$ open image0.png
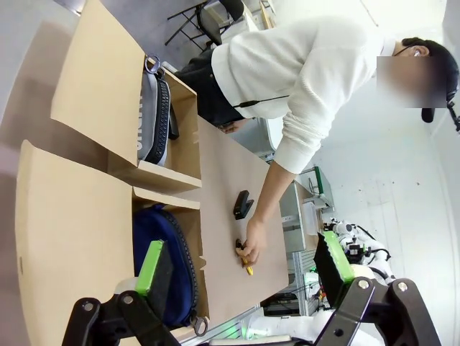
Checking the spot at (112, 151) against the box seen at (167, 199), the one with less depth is the spot at (112, 151).
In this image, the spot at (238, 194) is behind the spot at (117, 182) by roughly 55 cm.
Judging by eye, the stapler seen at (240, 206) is 85 cm from the camera.
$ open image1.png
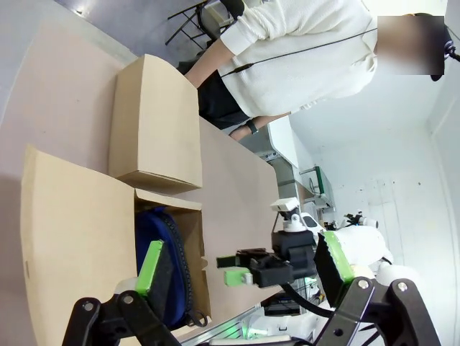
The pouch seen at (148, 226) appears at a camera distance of 42 cm.
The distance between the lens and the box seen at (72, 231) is 24 cm.
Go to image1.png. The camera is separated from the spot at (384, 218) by 283 cm.
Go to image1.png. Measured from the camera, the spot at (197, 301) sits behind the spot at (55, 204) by 26 cm.
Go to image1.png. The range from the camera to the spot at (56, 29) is 36 cm.
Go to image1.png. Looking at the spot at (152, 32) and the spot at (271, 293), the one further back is the spot at (152, 32).
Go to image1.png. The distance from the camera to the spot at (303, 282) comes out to 190 cm.
